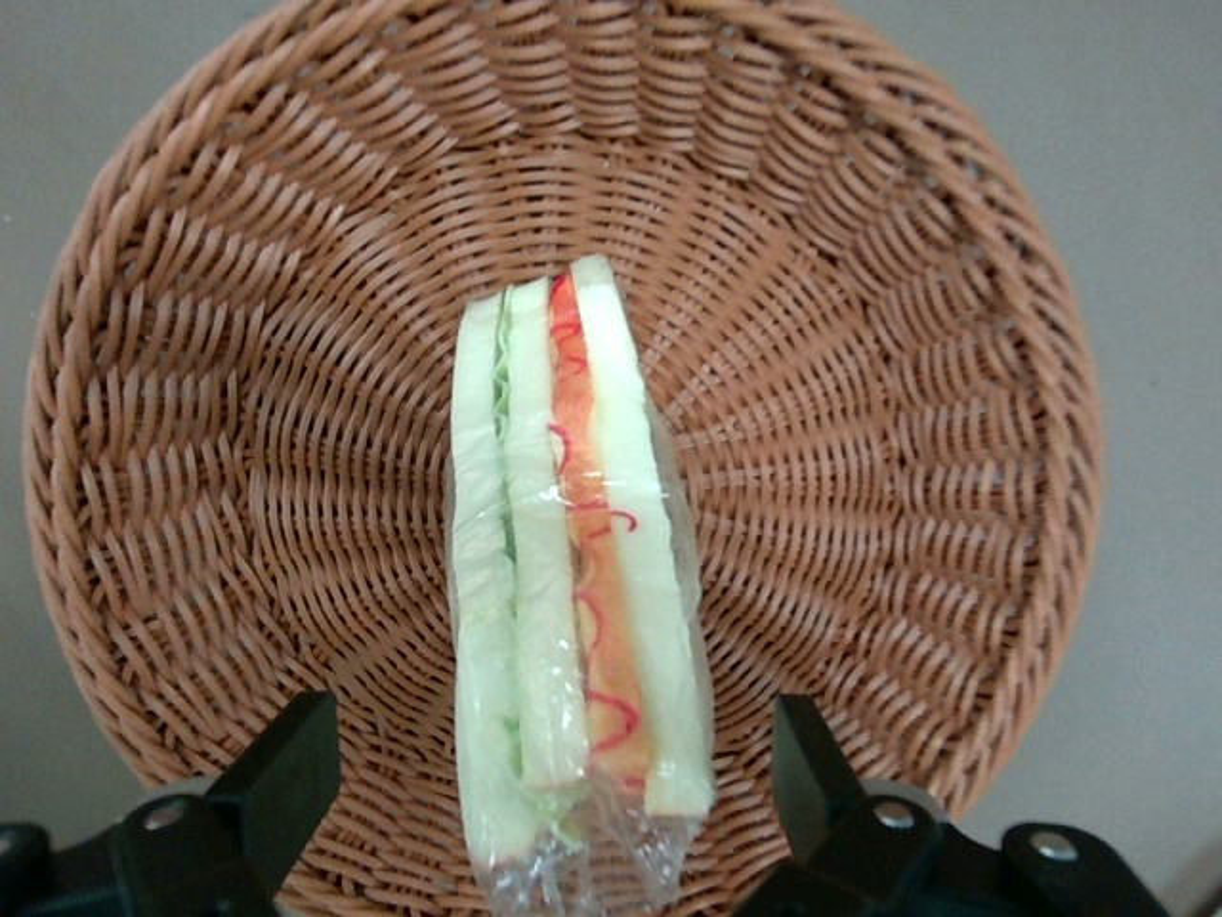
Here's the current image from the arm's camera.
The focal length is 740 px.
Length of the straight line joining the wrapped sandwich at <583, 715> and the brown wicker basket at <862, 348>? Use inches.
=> 6.0 inches
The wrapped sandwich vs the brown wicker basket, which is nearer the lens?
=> the wrapped sandwich
